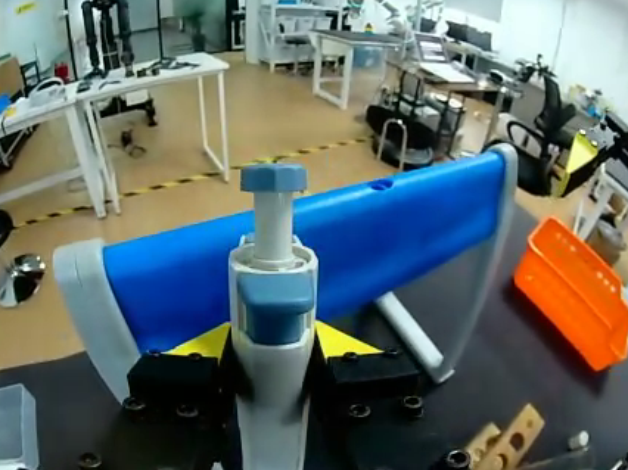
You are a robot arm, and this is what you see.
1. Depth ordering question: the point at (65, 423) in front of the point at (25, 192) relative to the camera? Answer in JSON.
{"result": true}
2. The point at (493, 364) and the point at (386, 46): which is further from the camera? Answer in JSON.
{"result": "point at (386, 46)"}
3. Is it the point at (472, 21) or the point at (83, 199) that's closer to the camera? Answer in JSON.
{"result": "point at (83, 199)"}
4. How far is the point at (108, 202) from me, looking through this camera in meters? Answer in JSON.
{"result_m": 1.63}
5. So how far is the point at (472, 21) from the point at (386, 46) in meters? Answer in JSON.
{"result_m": 3.24}
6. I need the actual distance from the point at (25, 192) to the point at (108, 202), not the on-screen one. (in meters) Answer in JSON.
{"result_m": 0.62}
